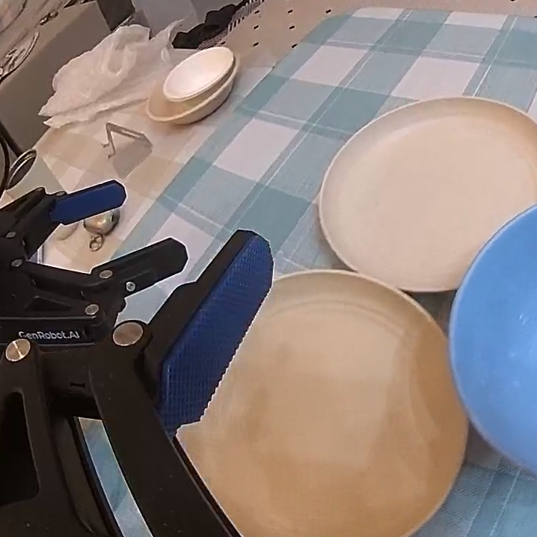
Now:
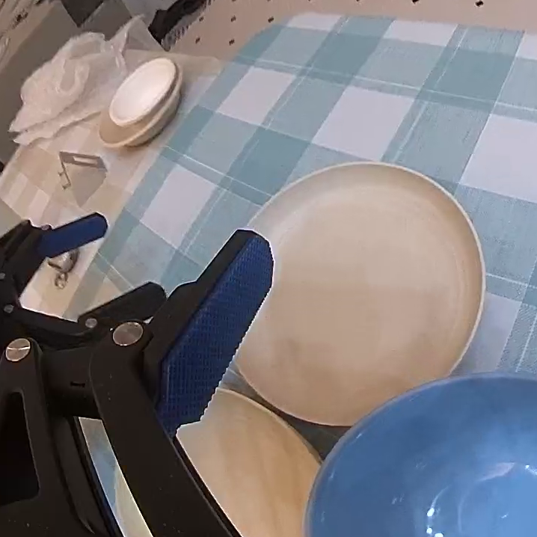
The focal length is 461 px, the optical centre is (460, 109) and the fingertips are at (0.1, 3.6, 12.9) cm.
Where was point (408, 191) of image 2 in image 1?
[490, 118]
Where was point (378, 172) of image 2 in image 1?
[462, 103]
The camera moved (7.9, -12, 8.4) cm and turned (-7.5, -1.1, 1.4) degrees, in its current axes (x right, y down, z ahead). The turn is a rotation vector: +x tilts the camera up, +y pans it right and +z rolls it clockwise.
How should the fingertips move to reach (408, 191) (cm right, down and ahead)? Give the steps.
Match in image 1: (490, 118)
Lens distortion: small
Corrected for the turn = (490, 118) rotated by (7.5, 1.1, -1.4) degrees = (499, 57)
Disparity in y = 57 - 191 = -134 px
Pixels from centre = 57 - 109 = -52 px
Depth = (focal length * move down - pixels from centre * move ahead) / disparity = (461 * (-12) - (-52) * 8.4) / (-134) = (-5532 - (-436.8)) / (-134) = -5095.2 / (-134) = 38.0 cm
Right of the camera = (x - centre x) * depth / focal length = (408 - 460) * 38.0 / 461 = -4.3 cm
Down from the camera = (y - centre y) * depth / focal length = (191 - 109) * 38.0 / 461 = 6.8 cm
From the fingertips = (right, down, depth) - fingertips = (-4.3, 6.8, 38.0) - (0.1, 3.6, 12.9) = (-4.4, 3.2, 25.1) cm
Between the fingers? no
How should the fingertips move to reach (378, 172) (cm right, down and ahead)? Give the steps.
Match in image 1: (462, 103)
Lens distortion: small
Corrected for the turn = (462, 103) rotated by (7.5, 1.1, -1.4) degrees = (470, 42)
Disparity in y = 42 - 172 = -130 px
Pixels from centre = 42 - 109 = -67 px
Depth = (focal length * move down - pixels from centre * move ahead) / disparity = (461 * (-12) - (-67) * 8.4) / (-130) = (-5532 - (-562.8)) / (-130) = -4969.2 / (-130) = 38.2 cm
Right of the camera = (x - centre x) * depth / focal length = (378 - 460) * 38.2 / 461 = -6.8 cm
Down from the camera = (y - centre y) * depth / focal length = (172 - 109) * 38.2 / 461 = 5.2 cm
From the fingertips = (right, down, depth) - fingertips = (-6.8, 5.2, 38.2) - (0.1, 3.6, 12.9) = (-6.9, 1.6, 25.3) cm
Between the fingers? no
